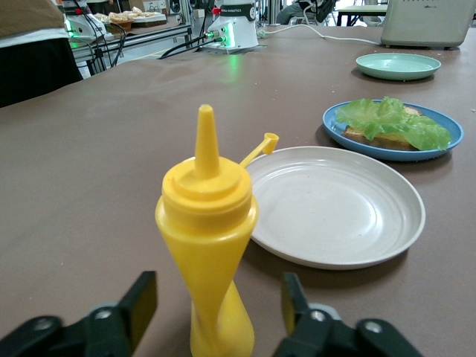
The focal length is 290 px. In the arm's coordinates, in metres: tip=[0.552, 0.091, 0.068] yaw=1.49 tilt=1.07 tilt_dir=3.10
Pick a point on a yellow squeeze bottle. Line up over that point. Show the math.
Yellow squeeze bottle: at (209, 223)
Spot straight below the gripper: (220, 284)
Gap right in the image ≈ 0.002 m
Gap up in the image ≈ -0.018 m (as if seen from straight overhead; perspective puts the point's pixel above the landing spot)
Image right, in the arm's axes = (cos(yaw), sin(yaw)) = (cos(1.49), sin(1.49)) = (0.081, 0.997)
Image up, in the arm's axes = (-sin(yaw), cos(yaw)) = (-0.997, 0.081)
Move = gap right × image right + gap up × image up = 0.002 × (0.081, 0.997) + (-0.018) × (-0.997, 0.081) = (0.018, 0.001) m
New position = tip + move = (0.552, 0.091) + (0.018, 0.001) = (0.570, 0.092) m
Distance to move = √(0.018² + 0.001²) = 0.018 m
Lined up before moving (within 0.02 m)? 0.018 < 0.02, so yes
